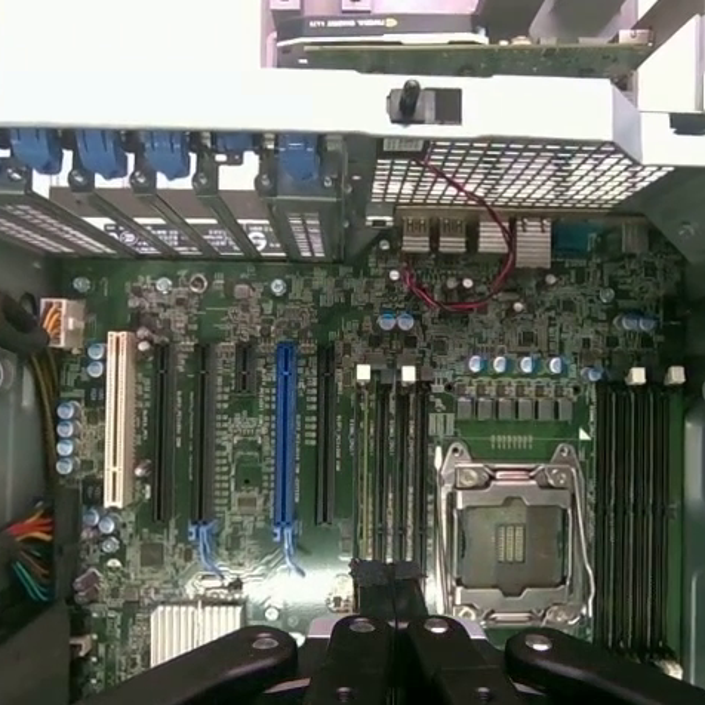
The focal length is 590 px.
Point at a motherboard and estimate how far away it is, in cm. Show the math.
Location: (276, 422)
Edges: (61, 475), (679, 434)
Span in pixels = sqrt((679 - 61)^2 + (475 - 434)^2) = 619 px
Real span ≈ 32.4 cm
Distance from the camera = focal length * real span / span in pixels = 590 * 32.4 / 619 = 30.9 cm
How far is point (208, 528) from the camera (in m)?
0.292
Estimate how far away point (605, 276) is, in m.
0.311
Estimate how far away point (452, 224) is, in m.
0.292
